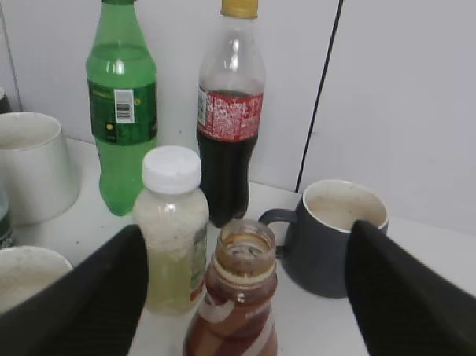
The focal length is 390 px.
(1) Is the tool tip left of the bottle at (121, 66)? Answer yes or no.
Solution: no
(2) Is the cup at (331, 204) located on the left relative to the gripper in this image? Answer yes or no.
Solution: no
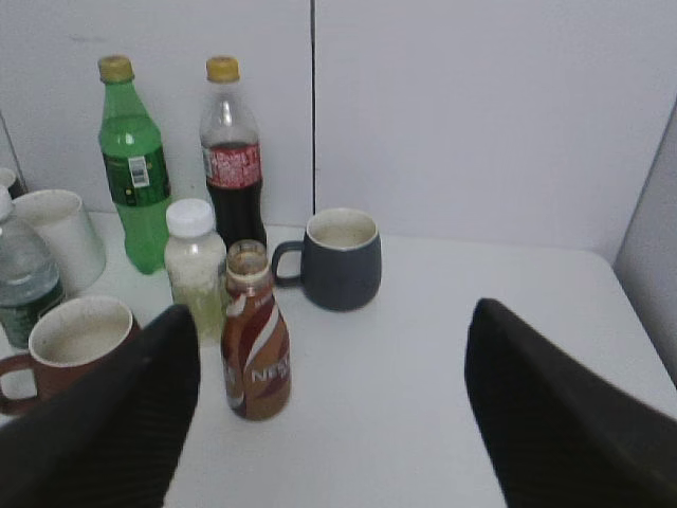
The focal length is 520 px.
(3) Is the tool tip left of the cup at (340, 277)? Answer yes or no.
Solution: yes
